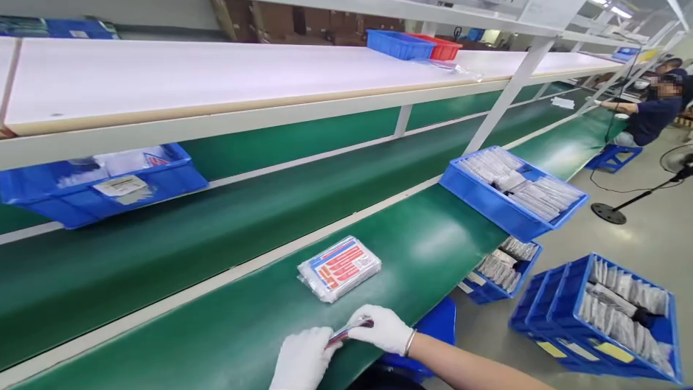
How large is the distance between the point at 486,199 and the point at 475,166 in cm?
17.7

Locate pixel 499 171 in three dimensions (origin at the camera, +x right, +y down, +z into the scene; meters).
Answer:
(0.609, -0.120, 0.837)

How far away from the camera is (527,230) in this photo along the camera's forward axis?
0.714 meters

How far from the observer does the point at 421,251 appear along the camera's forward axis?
77.7cm

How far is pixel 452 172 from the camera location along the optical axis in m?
0.884

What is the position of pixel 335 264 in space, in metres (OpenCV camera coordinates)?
(-0.023, 0.237, 0.648)

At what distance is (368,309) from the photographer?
0.483 metres

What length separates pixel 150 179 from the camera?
835 mm

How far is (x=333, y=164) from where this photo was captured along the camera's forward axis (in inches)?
43.02

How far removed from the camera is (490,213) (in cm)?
81.8

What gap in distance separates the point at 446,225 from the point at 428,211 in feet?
0.325

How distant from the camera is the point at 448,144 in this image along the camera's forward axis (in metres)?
1.406

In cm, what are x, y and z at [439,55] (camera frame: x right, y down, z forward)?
(29.1, -59.1, 65.7)

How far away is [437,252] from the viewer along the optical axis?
76.9 cm

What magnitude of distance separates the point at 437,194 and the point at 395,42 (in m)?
0.721

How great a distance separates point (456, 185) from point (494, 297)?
84.9 cm

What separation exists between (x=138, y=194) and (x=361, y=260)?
0.721m
